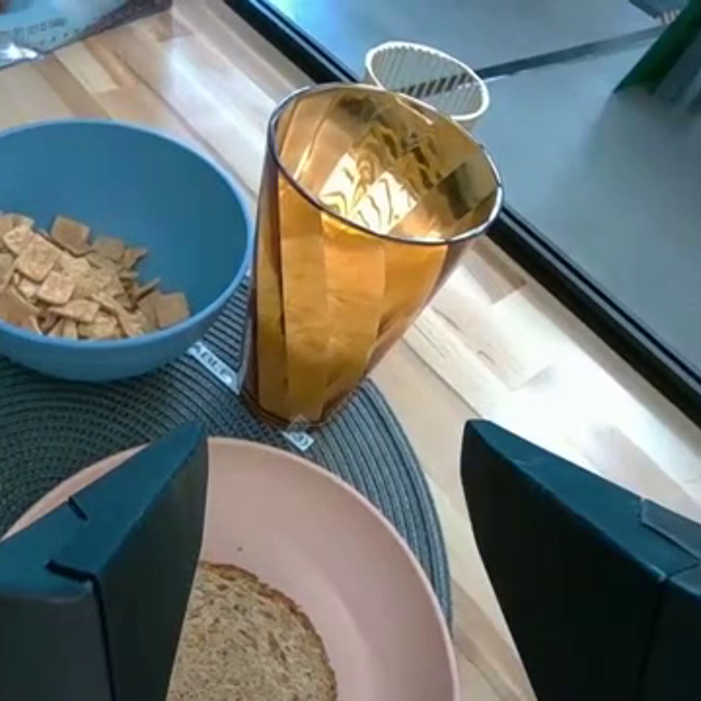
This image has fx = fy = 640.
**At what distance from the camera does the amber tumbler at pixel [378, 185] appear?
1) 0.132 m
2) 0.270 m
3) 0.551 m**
2

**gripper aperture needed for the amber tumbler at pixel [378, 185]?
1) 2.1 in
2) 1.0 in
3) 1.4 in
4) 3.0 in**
4

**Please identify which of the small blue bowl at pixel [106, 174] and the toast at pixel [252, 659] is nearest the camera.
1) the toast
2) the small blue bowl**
1

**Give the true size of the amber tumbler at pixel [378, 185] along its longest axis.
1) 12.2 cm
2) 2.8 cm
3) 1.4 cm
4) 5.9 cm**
1

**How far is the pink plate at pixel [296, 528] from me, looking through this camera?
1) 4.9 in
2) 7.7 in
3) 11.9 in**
3

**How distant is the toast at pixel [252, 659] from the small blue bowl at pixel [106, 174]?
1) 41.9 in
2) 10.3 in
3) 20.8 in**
2

